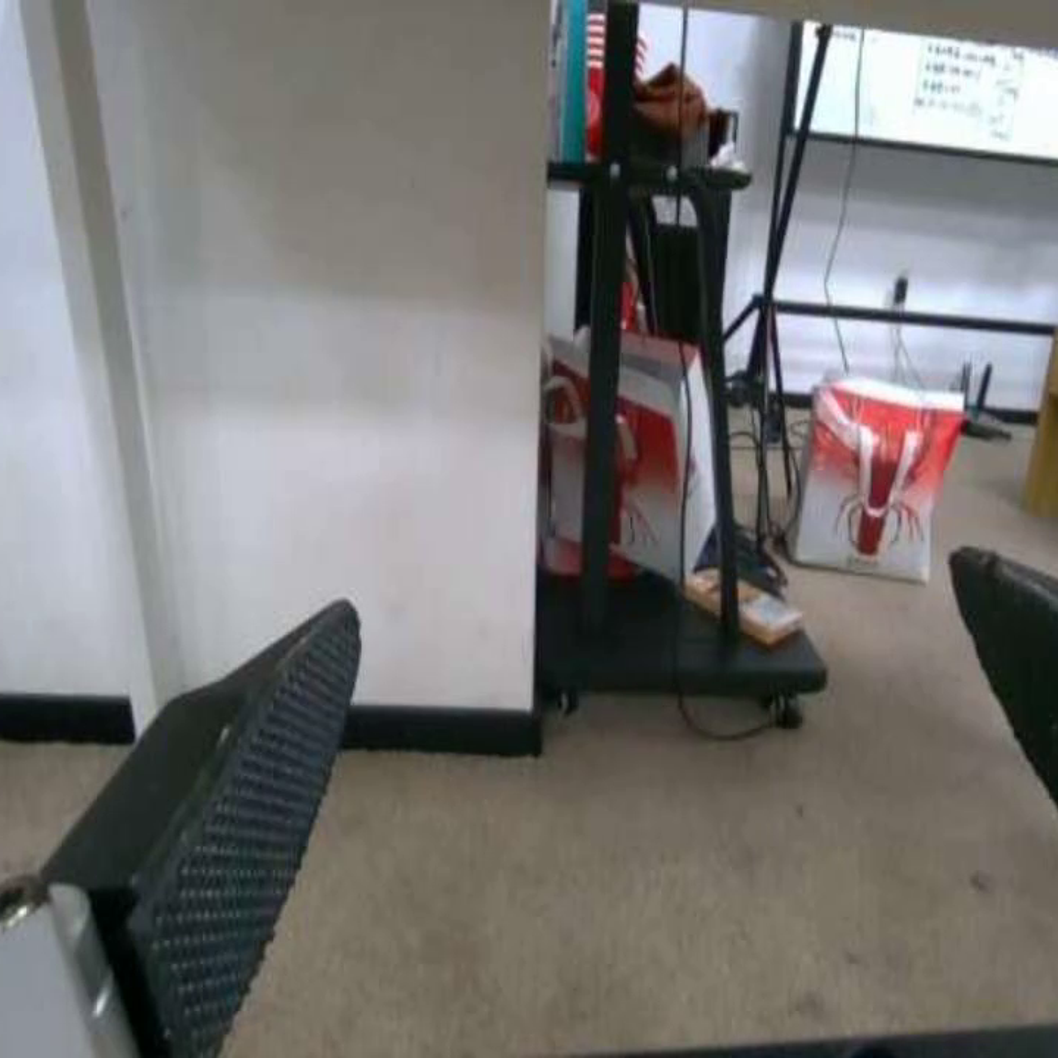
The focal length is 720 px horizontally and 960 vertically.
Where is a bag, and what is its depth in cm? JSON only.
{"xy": [877, 453], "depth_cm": 144.8}
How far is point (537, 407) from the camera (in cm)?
82.4
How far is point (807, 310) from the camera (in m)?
2.68
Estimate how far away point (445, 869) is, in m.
0.77
